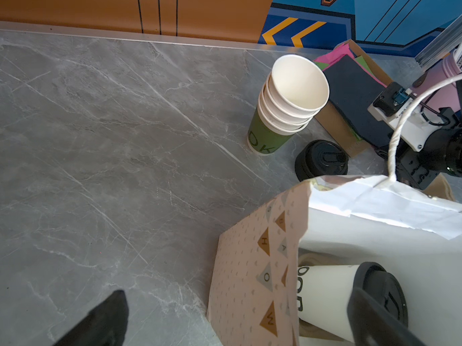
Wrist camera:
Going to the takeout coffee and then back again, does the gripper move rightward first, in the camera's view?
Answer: yes
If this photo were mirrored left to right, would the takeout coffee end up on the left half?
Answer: yes
